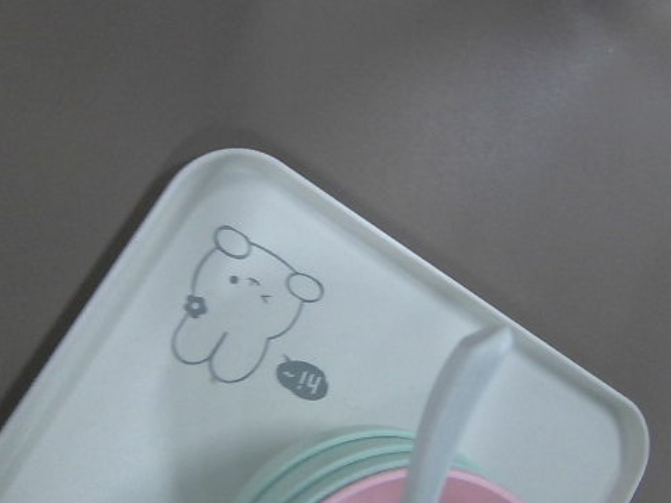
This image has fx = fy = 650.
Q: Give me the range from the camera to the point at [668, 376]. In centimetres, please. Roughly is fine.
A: 39 centimetres.
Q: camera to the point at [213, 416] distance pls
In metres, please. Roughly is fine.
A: 0.31 metres.
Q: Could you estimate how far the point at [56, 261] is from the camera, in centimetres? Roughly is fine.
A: 29 centimetres.
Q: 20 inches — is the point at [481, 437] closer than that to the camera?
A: Yes.
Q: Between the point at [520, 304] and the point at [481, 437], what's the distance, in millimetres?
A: 74 millimetres.
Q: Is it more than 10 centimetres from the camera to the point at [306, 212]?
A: Yes.
